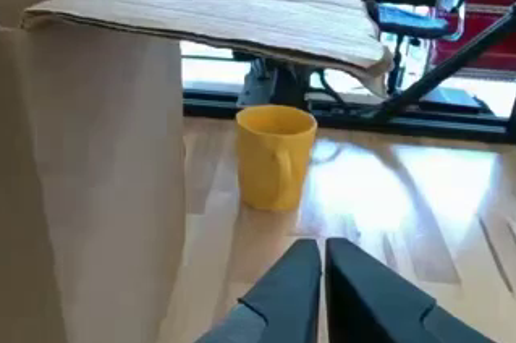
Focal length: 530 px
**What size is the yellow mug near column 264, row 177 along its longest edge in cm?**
11.4 centimeters

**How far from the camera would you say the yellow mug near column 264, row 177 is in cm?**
54.8 centimeters

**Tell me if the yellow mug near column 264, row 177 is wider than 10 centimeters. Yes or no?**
no

